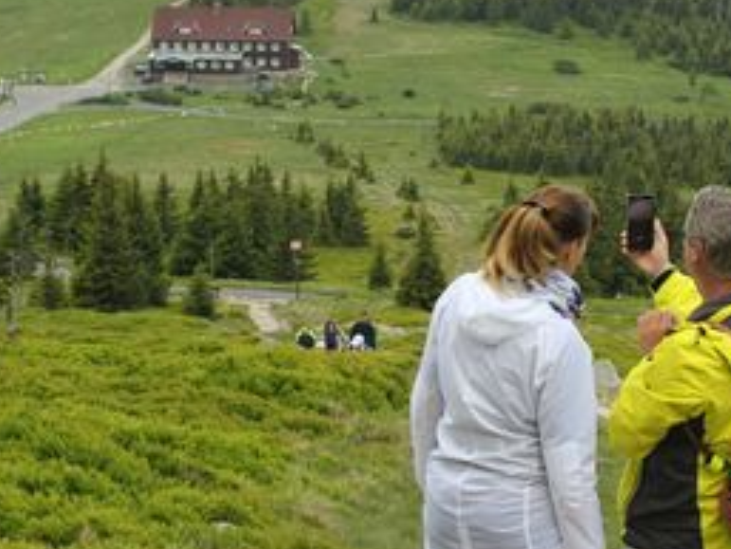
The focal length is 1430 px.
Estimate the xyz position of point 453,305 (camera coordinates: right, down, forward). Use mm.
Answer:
(446, 158, 7192)

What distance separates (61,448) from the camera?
54.3ft

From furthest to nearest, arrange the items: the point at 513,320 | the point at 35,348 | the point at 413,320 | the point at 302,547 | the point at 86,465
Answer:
1. the point at 413,320
2. the point at 35,348
3. the point at 86,465
4. the point at 302,547
5. the point at 513,320

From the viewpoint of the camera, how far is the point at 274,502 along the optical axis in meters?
17.2

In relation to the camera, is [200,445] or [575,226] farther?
[200,445]

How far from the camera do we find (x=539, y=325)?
7.00 m

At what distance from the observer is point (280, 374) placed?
1075 inches

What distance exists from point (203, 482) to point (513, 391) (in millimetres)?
10657

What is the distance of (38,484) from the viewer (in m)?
15.0

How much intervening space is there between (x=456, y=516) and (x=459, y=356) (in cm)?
82

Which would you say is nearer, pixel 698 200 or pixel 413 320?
pixel 698 200

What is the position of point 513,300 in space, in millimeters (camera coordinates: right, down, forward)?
(735, 128, 7075)

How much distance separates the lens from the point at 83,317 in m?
69.4

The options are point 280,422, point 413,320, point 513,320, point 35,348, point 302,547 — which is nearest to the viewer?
point 513,320

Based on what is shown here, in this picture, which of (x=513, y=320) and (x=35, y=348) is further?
(x=35, y=348)

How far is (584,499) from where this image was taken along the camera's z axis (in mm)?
7076

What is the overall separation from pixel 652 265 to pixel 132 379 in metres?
20.0

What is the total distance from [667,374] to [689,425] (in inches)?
12.7

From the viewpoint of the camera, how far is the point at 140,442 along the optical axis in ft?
58.9

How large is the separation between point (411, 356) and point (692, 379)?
30.3 meters

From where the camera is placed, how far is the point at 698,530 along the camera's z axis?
7.03 m

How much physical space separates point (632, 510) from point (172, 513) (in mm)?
8341

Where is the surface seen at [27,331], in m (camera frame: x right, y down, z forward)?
(-13.98, 2.36, 59.41)
